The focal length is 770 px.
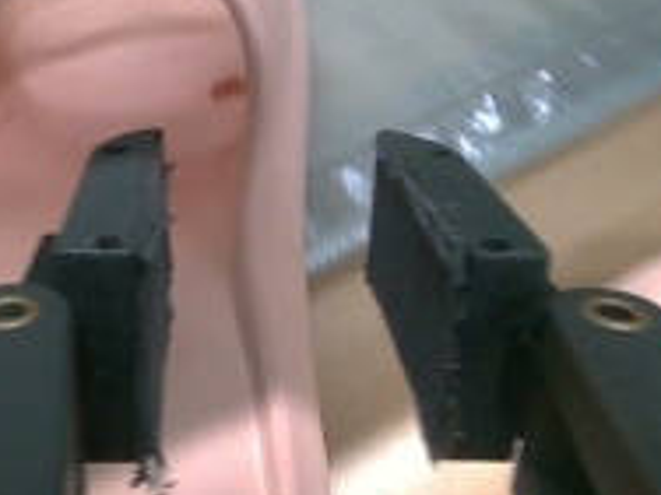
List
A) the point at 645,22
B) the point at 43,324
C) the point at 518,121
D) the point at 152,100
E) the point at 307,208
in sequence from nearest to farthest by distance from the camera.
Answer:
the point at 43,324
the point at 152,100
the point at 307,208
the point at 518,121
the point at 645,22

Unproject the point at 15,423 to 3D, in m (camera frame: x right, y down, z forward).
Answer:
(-0.025, 0.014, 0.058)

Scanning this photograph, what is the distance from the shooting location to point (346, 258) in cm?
20.7

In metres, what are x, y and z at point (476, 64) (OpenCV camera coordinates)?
(0.045, -0.058, 0.247)

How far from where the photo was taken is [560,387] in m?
0.076

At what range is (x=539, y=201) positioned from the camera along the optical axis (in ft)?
0.737

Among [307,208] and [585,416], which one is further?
[307,208]

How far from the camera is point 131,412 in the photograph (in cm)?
7.8

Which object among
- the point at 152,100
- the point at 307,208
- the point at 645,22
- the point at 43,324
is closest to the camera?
the point at 43,324

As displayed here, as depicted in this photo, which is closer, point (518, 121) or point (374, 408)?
point (374, 408)

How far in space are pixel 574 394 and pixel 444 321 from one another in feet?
0.057

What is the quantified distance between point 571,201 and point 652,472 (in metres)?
0.174

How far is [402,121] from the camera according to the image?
0.232m

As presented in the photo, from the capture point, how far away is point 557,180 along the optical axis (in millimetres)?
229

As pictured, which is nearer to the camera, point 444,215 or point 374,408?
point 444,215

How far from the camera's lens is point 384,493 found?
17.8cm

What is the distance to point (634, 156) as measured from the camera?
23.7 centimetres

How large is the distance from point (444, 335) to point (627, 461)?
0.027 meters

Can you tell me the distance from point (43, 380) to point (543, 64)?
219mm

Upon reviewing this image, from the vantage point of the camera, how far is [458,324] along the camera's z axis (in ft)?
0.275

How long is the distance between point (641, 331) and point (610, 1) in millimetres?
221

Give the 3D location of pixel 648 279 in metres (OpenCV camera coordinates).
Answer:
(0.081, 0.008, 0.212)
